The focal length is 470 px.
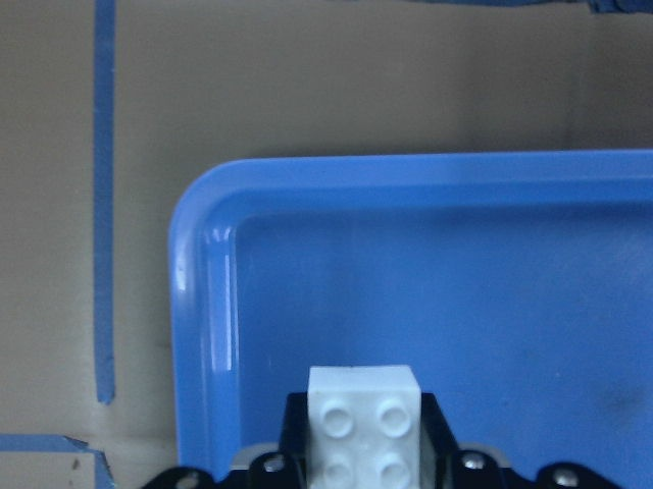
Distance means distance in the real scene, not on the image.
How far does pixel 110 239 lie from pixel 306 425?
16.0 cm

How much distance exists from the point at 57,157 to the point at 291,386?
167 mm

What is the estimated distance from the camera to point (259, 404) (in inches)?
9.97

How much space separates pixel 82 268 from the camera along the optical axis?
24.3cm

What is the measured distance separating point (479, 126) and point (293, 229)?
0.11 meters

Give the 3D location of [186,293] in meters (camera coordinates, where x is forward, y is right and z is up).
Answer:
(0.216, -0.065, -0.022)

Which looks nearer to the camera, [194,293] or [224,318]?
[194,293]

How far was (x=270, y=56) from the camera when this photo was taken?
0.772 ft

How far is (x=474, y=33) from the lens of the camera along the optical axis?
23.8 cm

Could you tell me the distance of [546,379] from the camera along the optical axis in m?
0.26

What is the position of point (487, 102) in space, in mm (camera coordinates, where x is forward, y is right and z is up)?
(241, 81, 74)

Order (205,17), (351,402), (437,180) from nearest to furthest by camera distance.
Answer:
(351,402) → (437,180) → (205,17)

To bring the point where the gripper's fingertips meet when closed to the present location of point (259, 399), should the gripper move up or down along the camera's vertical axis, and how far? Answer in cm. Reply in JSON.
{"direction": "down", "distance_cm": 2.5}

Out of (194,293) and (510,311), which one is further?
(510,311)

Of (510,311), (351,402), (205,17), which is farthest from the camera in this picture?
(510,311)

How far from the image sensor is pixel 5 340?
0.807ft

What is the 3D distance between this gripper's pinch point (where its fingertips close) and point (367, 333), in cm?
9.2

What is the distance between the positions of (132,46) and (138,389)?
0.577 ft

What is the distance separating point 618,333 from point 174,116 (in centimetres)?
26.1

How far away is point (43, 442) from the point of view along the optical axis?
0.828ft

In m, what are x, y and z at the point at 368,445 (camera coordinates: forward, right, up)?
(0.138, 0.012, -0.058)

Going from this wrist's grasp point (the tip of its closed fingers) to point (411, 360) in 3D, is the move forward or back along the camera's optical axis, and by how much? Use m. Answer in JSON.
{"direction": "forward", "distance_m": 0.093}

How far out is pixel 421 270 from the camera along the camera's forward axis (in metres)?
0.25

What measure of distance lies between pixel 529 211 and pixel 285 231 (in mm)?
127

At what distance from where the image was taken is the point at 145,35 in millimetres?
232

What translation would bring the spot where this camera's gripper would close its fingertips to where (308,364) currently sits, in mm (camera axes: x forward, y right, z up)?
(92, -23, -5)

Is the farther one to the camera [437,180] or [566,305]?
[566,305]
